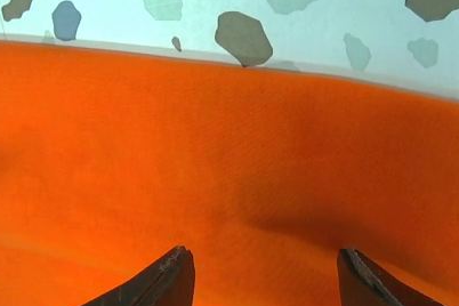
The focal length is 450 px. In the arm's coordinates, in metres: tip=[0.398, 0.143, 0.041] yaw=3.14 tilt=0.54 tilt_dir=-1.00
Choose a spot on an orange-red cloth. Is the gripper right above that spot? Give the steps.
Orange-red cloth: at (55, 168)
Going straight down, the gripper lands at: (287, 219)
Gap right in the picture ≈ -0.104 m
Gap up in the picture ≈ 0.011 m
Picture right, in the arm's axes = (cos(yaw), sin(yaw)) = (cos(3.14), sin(3.14)) = (-1.000, 0.002)
Picture up, in the arm's axes = (-sin(yaw), cos(yaw)) = (-0.002, -1.000)
Move = gap right × picture right + gap up × picture up = -0.104 × (-1.000, 0.002) + 0.011 × (-0.002, -1.000) = (0.104, -0.011) m
Goal = tip + move = (0.398, 0.143) + (0.104, -0.011) = (0.502, 0.132) m
Length of the move = √(0.104² + (-0.011)²) = 0.105 m
Lined up (within 0.02 m)? 0.105 ≥ 0.02, so no
